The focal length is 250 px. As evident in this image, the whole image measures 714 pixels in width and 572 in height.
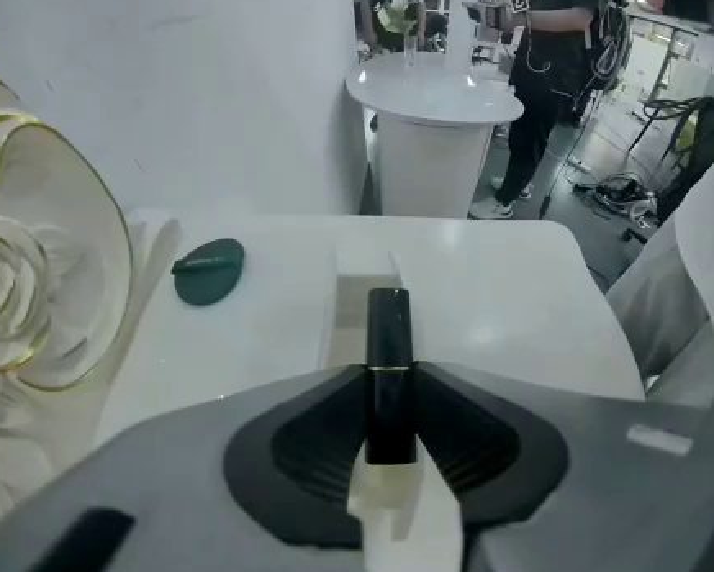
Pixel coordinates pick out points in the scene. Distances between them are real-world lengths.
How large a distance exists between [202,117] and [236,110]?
0.225 feet

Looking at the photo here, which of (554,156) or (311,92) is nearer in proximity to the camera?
(311,92)

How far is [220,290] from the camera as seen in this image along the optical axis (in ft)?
0.506

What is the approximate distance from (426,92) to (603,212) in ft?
5.140

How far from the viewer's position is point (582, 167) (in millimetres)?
1411

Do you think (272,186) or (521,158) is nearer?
(272,186)

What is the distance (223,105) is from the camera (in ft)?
0.756

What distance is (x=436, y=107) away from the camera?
54.7 centimetres

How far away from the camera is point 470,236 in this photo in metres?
0.275

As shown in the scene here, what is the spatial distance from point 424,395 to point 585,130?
11.601 feet

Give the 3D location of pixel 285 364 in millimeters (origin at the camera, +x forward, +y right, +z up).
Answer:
(131, -38, -42)

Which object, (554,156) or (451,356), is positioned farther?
(554,156)

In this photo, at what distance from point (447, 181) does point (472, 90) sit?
342 millimetres

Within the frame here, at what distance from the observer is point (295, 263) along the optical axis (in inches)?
6.64

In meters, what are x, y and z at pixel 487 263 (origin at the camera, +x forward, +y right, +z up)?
(0.253, 0.145, 0.023)

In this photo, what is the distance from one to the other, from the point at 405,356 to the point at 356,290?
0.080m

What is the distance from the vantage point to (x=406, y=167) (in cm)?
72.1

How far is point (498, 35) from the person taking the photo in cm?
172.6

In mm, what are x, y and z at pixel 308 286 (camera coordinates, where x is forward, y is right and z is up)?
(158, -31, 0)

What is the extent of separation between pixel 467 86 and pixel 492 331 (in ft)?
2.989

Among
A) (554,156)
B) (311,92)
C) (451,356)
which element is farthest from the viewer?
(554,156)

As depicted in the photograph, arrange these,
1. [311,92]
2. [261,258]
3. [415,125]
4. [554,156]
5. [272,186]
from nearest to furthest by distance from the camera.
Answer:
[261,258], [272,186], [311,92], [415,125], [554,156]

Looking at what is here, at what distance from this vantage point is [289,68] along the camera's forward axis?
14.02 inches
